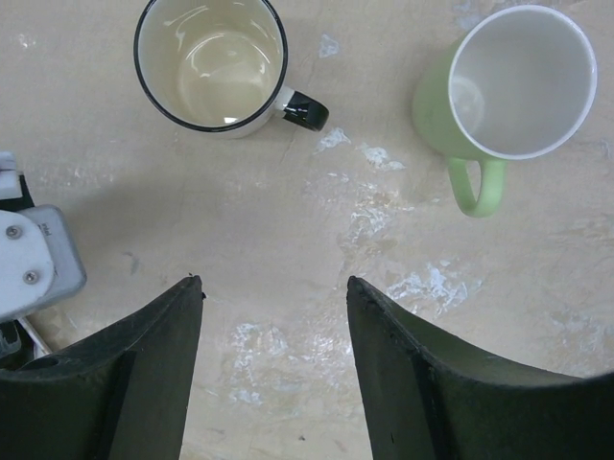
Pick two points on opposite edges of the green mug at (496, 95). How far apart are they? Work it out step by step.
Real size ≈ 8.0 cm
Opposite edges: (450, 49), (552, 150)
Size in pixels = √((552 − 450)² + (150 − 49)²) = 144 px
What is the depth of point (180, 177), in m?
0.334
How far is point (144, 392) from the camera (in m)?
0.084
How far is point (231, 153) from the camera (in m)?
0.331
